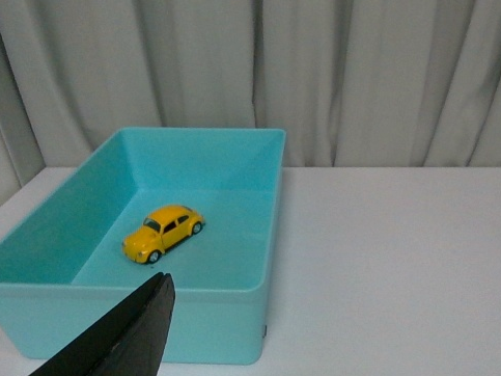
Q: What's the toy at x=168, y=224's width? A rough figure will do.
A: 5 centimeters
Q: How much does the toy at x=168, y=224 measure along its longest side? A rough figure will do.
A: 9 centimeters
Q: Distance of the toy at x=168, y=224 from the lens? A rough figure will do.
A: 46 centimeters
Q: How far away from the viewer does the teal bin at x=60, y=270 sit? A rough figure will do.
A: 43 centimeters
